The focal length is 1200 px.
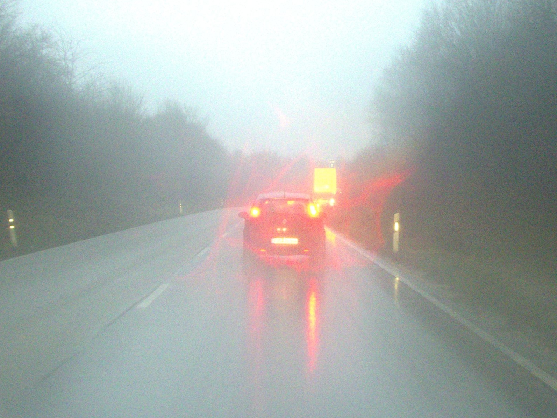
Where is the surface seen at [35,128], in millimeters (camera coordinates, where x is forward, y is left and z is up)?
(51494, 10448, 3431)

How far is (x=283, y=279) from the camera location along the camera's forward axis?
23.0m

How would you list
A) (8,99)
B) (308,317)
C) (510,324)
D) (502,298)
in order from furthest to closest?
(8,99) > (308,317) > (502,298) > (510,324)

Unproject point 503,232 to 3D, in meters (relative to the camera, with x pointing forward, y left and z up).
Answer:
(40.87, -7.69, -0.79)

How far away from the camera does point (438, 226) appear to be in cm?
2886

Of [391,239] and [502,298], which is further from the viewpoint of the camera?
[391,239]

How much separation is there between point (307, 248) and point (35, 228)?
8674 mm

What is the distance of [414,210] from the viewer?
28994mm

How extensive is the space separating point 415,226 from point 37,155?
2586 cm

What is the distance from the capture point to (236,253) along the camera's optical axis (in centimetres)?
2275

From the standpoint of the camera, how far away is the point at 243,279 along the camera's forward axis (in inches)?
906

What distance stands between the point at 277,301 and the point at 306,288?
24.2 inches

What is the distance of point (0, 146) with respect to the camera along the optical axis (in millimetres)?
44528

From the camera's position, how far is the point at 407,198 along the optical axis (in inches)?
1141

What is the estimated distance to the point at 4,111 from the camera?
44391mm

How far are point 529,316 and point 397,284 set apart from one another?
1433 centimetres

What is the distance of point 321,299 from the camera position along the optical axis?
23010mm

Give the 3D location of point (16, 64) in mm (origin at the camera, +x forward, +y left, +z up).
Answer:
(45049, 9836, 5386)

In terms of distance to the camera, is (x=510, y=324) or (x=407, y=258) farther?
(x=407, y=258)

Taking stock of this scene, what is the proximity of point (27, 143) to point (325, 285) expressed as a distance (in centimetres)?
3028

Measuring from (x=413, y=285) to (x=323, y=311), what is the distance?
247 inches

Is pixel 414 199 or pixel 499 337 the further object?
pixel 414 199

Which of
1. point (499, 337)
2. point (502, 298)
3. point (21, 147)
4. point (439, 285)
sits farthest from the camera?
point (21, 147)
